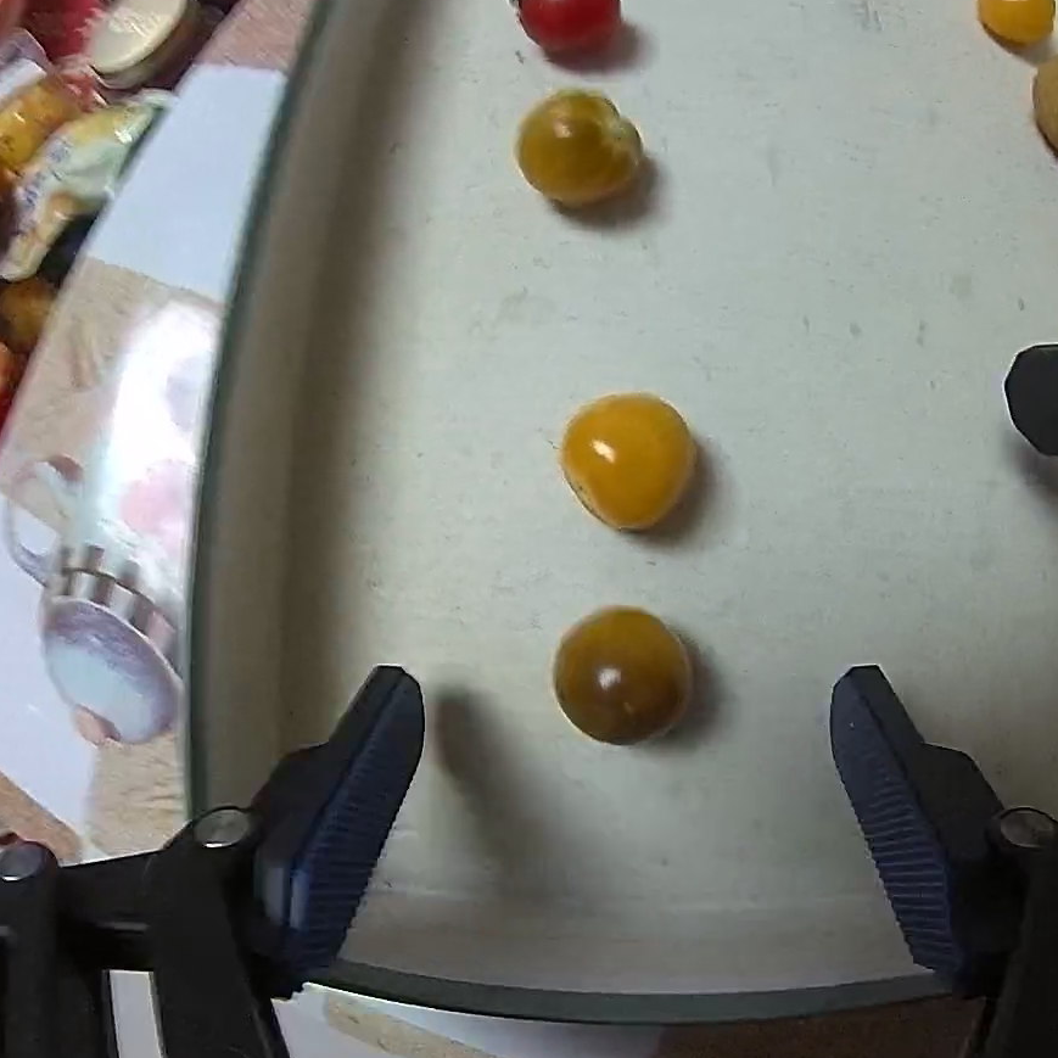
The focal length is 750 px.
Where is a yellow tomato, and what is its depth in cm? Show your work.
Location: (628, 462)
Opposite edges: (580, 408), (679, 507)
Size in the image = √((679 − 580)² + (507 − 408)²) = 140 px
Real size ≈ 2.3 cm
Depth = focal length × real size ÷ size in the image = 750 × 2.3 ÷ 140 = 12.3 cm
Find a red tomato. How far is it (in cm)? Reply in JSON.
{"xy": [570, 7], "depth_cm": 13.8}
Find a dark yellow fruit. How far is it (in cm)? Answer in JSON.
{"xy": [580, 147], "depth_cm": 12.8}
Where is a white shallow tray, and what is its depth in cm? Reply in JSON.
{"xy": [744, 942], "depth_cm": 11.6}
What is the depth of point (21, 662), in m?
0.131
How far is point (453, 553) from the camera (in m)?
0.135
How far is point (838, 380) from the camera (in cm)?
14.1
